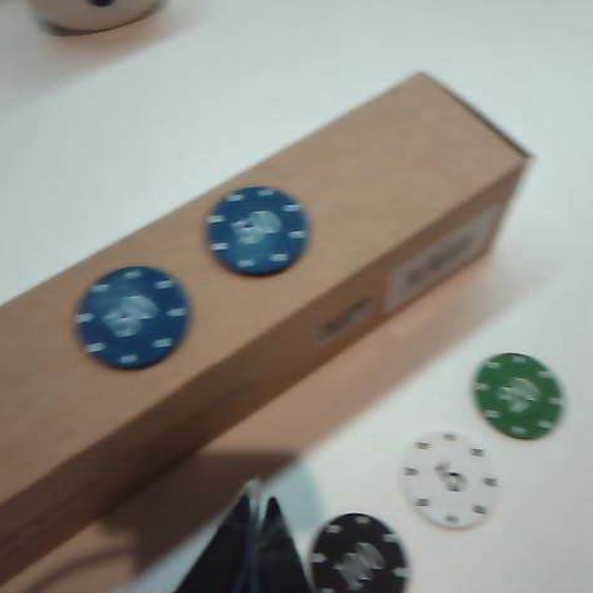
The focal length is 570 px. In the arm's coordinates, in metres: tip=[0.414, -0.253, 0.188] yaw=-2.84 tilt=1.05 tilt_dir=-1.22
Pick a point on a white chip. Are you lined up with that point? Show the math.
White chip: at (448, 477)
Going straight down, the gripper lands at: (310, 588)
Offset right in the image ~ 0.057 m
Offset up in the image ~ 0.042 m
Image right, in the arm's axes = (cos(yaw), sin(yaw)) = (cos(-2.84), sin(-2.84)) = (-0.955, -0.297)
Image up, in the arm's axes = (-sin(yaw), cos(yaw)) = (0.297, -0.955)
Move = offset right * image right + offset up * image up = 0.057 * (-0.955, -0.297) + 0.042 * (0.297, -0.955) = (-0.042, -0.057) m
New position = tip + move = (0.414, -0.253) + (-0.042, -0.057) = (0.372, -0.310) m
Distance to move = sqrt((-0.042)**2 + (-0.057)**2) = 0.071 m
Lined up (within 0.02 m)? 0.071 >= 0.02, so no
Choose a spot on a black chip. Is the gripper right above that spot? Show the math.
Black chip: at (361, 551)
Going straight down, the gripper lands at: (310, 588)
Offset right in the image ~ 0.020 m
Offset up in the image ~ 0.014 m
Image right, in the arm's axes = (cos(yaw), sin(yaw)) = (cos(-2.84), sin(-2.84)) = (-0.955, -0.297)
Image up, in the arm's axes = (-sin(yaw), cos(yaw)) = (0.297, -0.955)
Move = offset right * image right + offset up * image up = 0.020 * (-0.955, -0.297) + 0.014 * (0.297, -0.955) = (-0.015, -0.019) m
New position = tip + move = (0.414, -0.253) + (-0.015, -0.019) = (0.399, -0.272) m
Distance to move = sqrt((-0.015)**2 + (-0.019)**2) = 0.024 m
Lined up (within 0.02 m)? 0.024 >= 0.02, so no
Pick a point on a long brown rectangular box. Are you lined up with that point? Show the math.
Long brown rectangular box: at (390, 153)
Going straight down, the gripper lands at: (310, 588)
Offset right in the image ~ 0.034 m
Offset up in the image ~ 0.153 m
Image right, in the arm's axes = (cos(yaw), sin(yaw)) = (cos(-2.84), sin(-2.84)) = (-0.955, -0.297)
Image up, in the arm's axes = (-sin(yaw), cos(yaw)) = (0.297, -0.955)
Move = offset right * image right + offset up * image up = 0.034 * (-0.955, -0.297) + 0.153 * (0.297, -0.955) = (0.013, -0.156) m
New position = tip + move = (0.414, -0.253) + (0.013, -0.156) = (0.427, -0.409) m
Distance to move = sqrt(0.013**2 + (-0.156)**2) = 0.157 m
Lined up (within 0.02 m)? 0.157 >= 0.02, so no
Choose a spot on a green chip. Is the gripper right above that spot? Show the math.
Green chip: at (517, 393)
Going straight down, the gripper lands at: (310, 588)
Offset right in the image ~ 0.090 m
Offset up in the image ~ 0.079 m
Image right, in the arm's axes = (cos(yaw), sin(yaw)) = (cos(-2.84), sin(-2.84)) = (-0.955, -0.297)
Image up, in the arm's axes = (-sin(yaw), cos(yaw)) = (0.297, -0.955)
Move = offset right * image right + offset up * image up = 0.090 * (-0.955, -0.297) + 0.079 * (0.297, -0.955) = (-0.062, -0.102) m
New position = tip + move = (0.414, -0.253) + (-0.062, -0.102) = (0.352, -0.355) m
Distance to move = sqrt((-0.062)**2 + (-0.102)**2) = 0.119 m
Lined up (within 0.02 m)? 0.119 >= 0.02, so no
